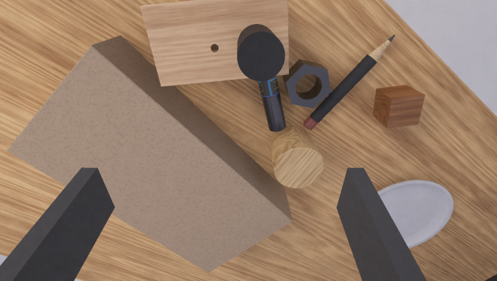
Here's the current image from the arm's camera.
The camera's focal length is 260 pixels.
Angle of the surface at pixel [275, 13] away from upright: 90°
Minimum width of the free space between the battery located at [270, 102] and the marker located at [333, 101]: 0.02 m
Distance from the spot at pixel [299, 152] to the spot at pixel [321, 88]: 0.06 m
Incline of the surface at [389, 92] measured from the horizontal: 90°
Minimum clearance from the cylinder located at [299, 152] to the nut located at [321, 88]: 0.03 m
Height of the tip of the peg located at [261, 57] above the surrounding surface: 0.04 m
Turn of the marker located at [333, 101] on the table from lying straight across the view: 53°
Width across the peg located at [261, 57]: 0.03 m
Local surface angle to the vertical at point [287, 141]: 0°
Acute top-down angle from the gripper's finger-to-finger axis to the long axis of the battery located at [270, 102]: 76°
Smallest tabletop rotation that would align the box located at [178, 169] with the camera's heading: 38°
